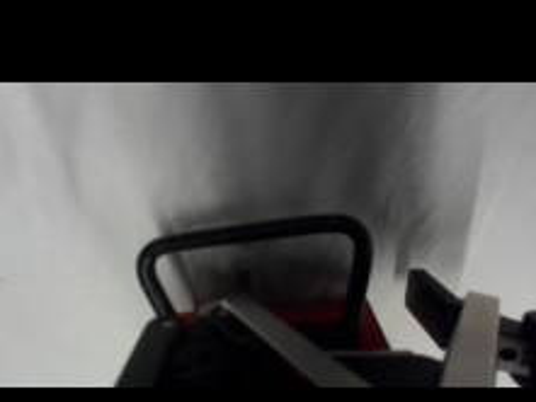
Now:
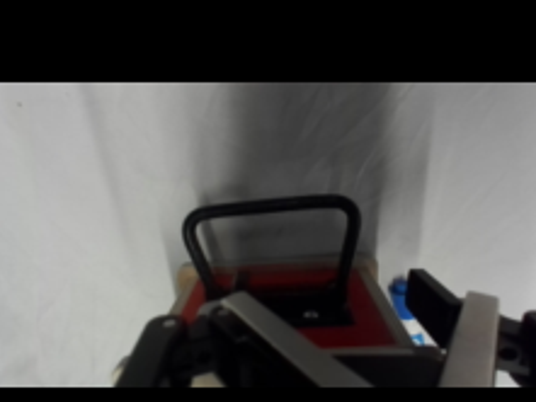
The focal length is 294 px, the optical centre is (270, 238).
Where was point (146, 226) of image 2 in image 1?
hidden
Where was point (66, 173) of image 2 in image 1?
[59, 333]
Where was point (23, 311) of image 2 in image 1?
out of view
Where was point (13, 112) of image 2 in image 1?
out of view
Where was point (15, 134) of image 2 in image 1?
out of view
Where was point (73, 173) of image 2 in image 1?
[67, 333]
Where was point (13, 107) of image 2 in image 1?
out of view
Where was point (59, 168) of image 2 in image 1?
[51, 330]
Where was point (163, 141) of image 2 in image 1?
hidden
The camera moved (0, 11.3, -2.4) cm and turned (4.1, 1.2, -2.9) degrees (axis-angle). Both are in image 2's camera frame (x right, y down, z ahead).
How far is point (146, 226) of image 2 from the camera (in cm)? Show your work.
Match in image 1: hidden, so can't triangulate
Estimated depth ≈ 21.6 cm
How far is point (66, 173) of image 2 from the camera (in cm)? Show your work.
Match in image 1: (59, 333)
Lens distortion: small
With the camera's turn undone = (59, 333) rotated by (-4.1, -1.2, 2.9) degrees = (39, 347)
Disparity in y = 347 - 173 = 174 px
Pixels from centre = 347 - 238 = 109 px
Depth = (focal length × move down - pixels from centre × move ahead) / disparity = (294 × 11.3 - 109 × (-2.4)) / 174 = (3322.2 - (-261.6)) / 174 = 3583.8 / 174 = 20.6 cm
